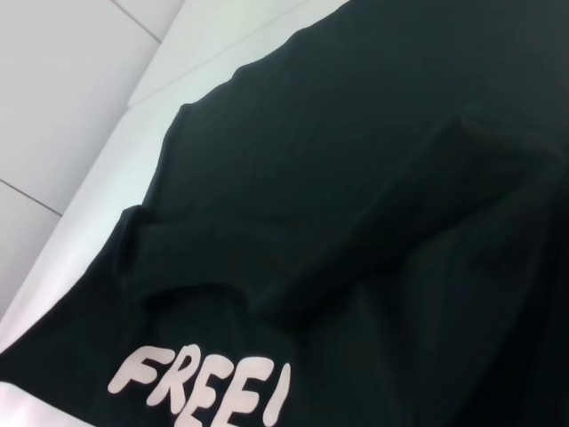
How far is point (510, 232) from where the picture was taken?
254 mm

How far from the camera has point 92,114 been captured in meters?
0.988

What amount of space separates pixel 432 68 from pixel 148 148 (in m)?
0.486

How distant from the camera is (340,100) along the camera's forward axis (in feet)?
1.462

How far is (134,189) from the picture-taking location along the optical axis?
0.703 meters

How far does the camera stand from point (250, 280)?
0.381m

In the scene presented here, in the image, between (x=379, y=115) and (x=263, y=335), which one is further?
(x=379, y=115)

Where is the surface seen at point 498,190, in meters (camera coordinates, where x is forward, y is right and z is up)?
(0.274, 0.105, 0.012)

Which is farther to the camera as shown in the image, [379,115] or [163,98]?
[163,98]

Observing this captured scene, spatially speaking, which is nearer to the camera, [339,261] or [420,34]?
[339,261]

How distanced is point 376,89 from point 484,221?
180 mm

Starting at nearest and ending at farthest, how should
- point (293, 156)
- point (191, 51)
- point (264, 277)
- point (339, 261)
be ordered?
point (339, 261)
point (264, 277)
point (293, 156)
point (191, 51)

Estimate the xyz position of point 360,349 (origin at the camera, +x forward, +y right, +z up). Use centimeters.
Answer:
(28.0, 3.7, -6.9)

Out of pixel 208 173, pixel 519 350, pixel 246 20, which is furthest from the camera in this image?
pixel 246 20

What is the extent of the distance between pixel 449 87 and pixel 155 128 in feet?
1.738

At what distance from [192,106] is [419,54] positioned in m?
0.367

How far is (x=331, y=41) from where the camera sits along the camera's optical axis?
1.697 ft

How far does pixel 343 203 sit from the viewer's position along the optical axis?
0.368 meters

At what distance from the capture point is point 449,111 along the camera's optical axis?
1.125ft

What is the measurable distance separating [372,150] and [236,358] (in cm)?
16.9

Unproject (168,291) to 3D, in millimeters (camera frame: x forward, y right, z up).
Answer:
(452, -102, -63)

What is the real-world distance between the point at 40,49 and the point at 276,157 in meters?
0.665

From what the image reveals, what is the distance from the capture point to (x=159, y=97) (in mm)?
868
